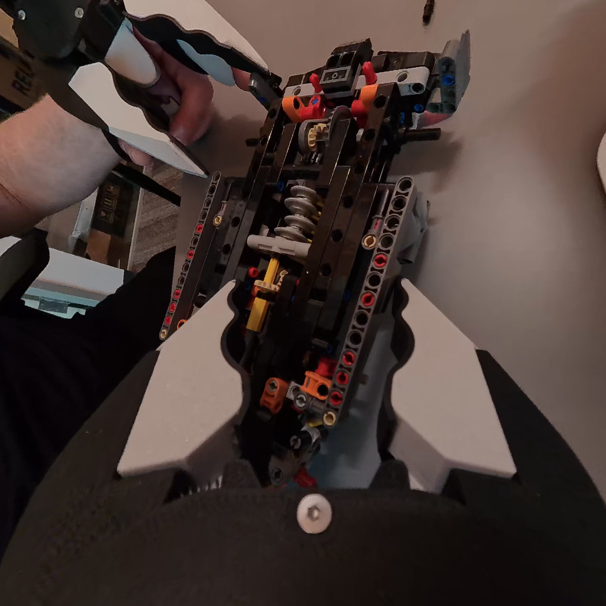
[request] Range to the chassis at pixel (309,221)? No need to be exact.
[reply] Somewhere near 14 cm.
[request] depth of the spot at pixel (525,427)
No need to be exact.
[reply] Its depth is about 6 cm.
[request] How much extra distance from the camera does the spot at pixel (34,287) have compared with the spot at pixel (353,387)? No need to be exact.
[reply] 126 cm farther.
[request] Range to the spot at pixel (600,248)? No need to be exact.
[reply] Looks like 12 cm.
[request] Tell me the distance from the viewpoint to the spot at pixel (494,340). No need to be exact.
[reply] 14 cm from the camera.
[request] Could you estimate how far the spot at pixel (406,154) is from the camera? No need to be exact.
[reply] 18 cm from the camera.
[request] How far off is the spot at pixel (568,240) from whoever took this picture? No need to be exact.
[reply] Somewhere near 13 cm.
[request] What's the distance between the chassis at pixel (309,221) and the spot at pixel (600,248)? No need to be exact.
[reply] ~13 cm
